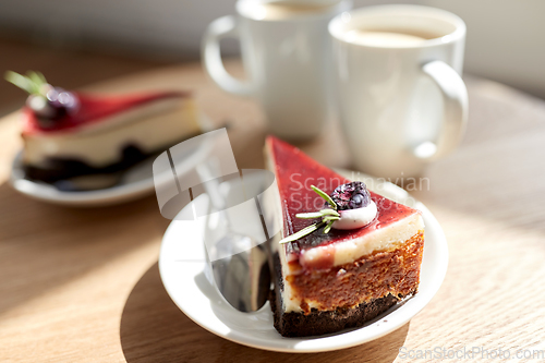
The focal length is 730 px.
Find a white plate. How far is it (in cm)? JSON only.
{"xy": [259, 323], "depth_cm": 37.8}
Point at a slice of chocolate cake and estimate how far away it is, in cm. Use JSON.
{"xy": [338, 249], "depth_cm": 35.8}
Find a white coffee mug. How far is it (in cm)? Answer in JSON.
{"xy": [399, 86], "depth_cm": 46.7}
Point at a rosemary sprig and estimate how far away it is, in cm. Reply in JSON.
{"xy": [319, 214], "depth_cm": 36.7}
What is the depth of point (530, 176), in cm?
49.1
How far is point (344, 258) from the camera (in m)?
0.360
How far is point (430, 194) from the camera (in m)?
0.485
